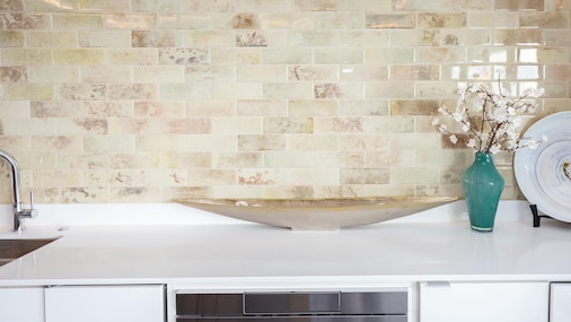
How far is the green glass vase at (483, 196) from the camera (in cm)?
194.7
